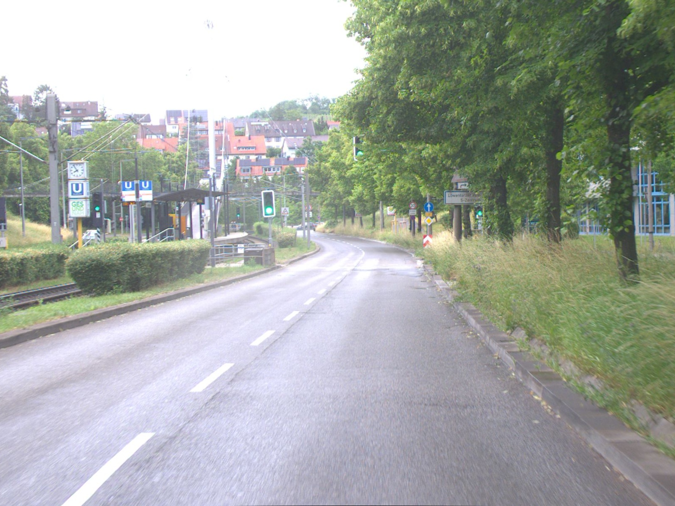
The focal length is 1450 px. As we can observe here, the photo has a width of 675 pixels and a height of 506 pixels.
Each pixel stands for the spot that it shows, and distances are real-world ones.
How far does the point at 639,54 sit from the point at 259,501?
31.7 feet

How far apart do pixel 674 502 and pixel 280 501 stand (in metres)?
2.27

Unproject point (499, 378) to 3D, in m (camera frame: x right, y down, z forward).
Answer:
(1.78, 1.37, 15.88)

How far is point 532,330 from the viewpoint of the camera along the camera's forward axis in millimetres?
18282

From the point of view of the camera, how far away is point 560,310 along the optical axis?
1686cm

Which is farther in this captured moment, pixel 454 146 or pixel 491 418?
pixel 454 146

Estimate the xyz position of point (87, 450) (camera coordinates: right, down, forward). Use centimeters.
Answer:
(-182, 143, 1055)

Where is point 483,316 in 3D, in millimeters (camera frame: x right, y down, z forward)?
(2634, 1135, 26123)

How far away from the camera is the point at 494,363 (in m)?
18.1

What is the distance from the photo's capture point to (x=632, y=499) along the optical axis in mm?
8457

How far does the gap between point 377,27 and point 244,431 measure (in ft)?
44.5

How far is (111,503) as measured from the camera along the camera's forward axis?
8490 mm

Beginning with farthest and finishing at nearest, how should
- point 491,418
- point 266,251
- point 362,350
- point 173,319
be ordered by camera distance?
point 266,251, point 173,319, point 362,350, point 491,418

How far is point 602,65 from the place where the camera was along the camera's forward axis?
669 inches

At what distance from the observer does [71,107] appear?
56486mm

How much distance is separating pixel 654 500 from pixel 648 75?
31.7ft

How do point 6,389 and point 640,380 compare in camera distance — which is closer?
point 640,380

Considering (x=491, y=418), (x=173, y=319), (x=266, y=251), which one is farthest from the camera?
(x=266, y=251)

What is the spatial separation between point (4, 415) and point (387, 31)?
497 inches

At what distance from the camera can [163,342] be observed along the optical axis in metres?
21.3

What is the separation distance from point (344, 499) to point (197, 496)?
889mm

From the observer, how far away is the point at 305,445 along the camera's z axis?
10917mm

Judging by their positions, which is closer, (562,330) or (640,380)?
(640,380)
